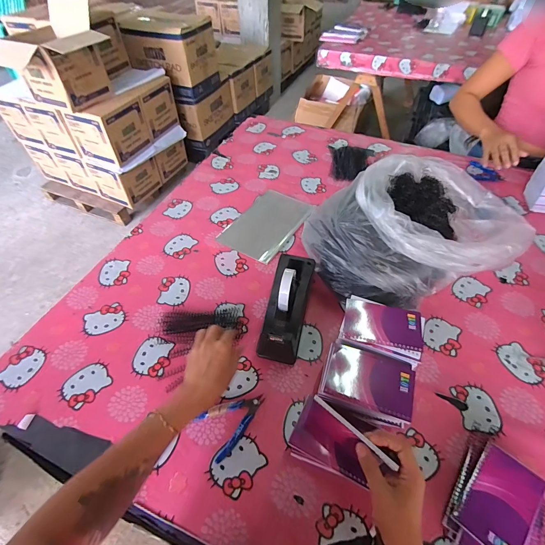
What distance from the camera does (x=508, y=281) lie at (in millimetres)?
750

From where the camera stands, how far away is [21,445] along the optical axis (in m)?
0.548

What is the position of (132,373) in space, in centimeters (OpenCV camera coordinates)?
(-27.2, 19.7, 61.5)

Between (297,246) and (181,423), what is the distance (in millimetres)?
513

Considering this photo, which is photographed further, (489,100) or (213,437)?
(489,100)

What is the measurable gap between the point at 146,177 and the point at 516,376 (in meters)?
2.320

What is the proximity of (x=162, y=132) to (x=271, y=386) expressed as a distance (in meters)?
2.228

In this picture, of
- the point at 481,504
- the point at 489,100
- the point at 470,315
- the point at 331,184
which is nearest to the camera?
the point at 481,504

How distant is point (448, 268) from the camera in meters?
0.598

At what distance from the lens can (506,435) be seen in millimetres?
539

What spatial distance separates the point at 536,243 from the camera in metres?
0.823

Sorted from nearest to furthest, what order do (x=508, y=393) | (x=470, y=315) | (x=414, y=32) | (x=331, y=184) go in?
1. (x=508, y=393)
2. (x=470, y=315)
3. (x=331, y=184)
4. (x=414, y=32)

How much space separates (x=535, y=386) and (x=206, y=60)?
2707 millimetres

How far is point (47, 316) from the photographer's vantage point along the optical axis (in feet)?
2.301

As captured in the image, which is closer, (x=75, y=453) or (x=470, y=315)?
(x=75, y=453)

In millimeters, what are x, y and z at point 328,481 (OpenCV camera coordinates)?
(88, 329, 496)

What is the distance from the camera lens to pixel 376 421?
0.548 metres

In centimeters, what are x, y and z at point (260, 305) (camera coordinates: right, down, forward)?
(-2.7, 7.5, 70.4)

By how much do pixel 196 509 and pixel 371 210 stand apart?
57.8cm

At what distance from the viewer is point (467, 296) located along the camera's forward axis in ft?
2.360

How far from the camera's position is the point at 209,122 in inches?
104.25

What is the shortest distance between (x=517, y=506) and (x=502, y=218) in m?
0.534
